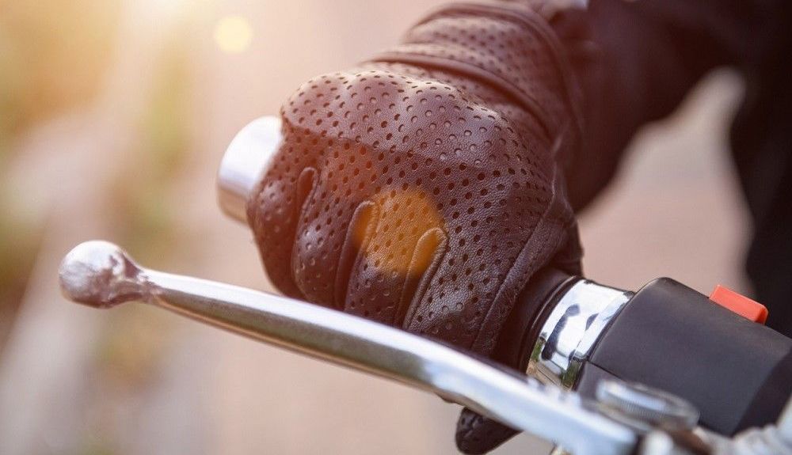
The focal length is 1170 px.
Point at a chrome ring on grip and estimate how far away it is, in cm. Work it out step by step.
Location: (574, 331)
Edges: (539, 380), (606, 286)
Size in pixels = √((606 − 539)² + (380 − 286)²) = 115 px
Physical size ≈ 3.3 cm
Depth = focal length × physical size / size in pixels = 1170 × 3.3 / 115 = 33.6 cm
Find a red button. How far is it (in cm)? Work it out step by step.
Location: (739, 304)
Edges: (712, 291), (767, 317)
Size in pixels = √((767 − 712)² + (317 − 291)²) = 61 px
Physical size ≈ 1.7 cm
Depth = focal length × physical size / size in pixels = 1170 × 1.7 / 61 = 32.6 cm
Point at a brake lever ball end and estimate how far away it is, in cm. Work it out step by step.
Location: (100, 275)
Edges: (60, 267), (146, 284)
Size in pixels = √((146 − 60)² + (284 − 267)²) = 88 px
Physical size ≈ 2.5 cm
Depth = focal length × physical size / size in pixels = 1170 × 2.5 / 88 = 33.2 cm
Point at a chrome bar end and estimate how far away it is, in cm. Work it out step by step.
Location: (246, 164)
Edges: (225, 212), (268, 115)
Size in pixels = √((268 − 225)² + (212 − 115)²) = 106 px
Physical size ≈ 3.6 cm
Depth = focal length × physical size / size in pixels = 1170 × 3.6 / 106 = 39.7 cm
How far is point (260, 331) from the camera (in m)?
0.31
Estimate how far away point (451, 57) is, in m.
0.39
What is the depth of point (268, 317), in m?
0.31
